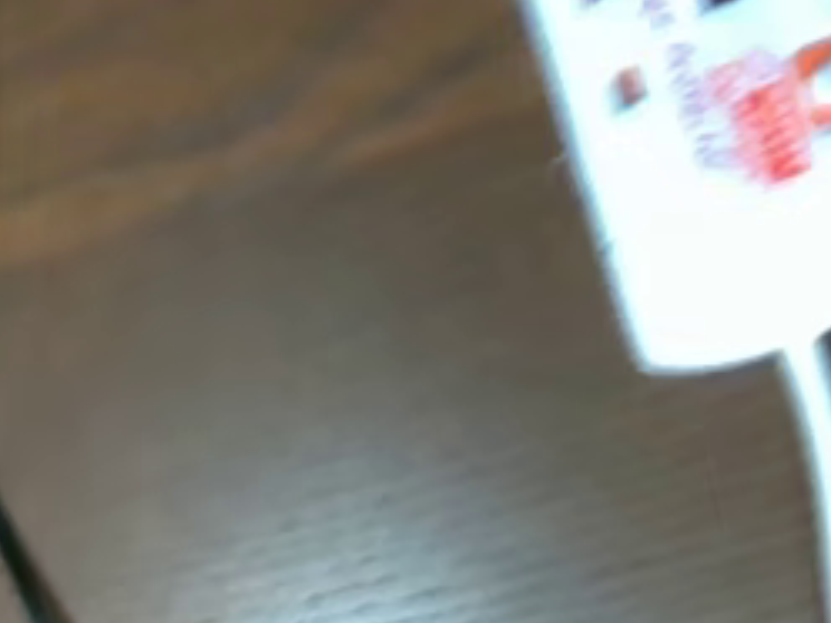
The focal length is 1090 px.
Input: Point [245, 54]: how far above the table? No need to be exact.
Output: 0 in.
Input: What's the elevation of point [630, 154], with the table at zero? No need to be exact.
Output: 1 in.
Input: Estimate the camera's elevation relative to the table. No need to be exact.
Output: 10 in.
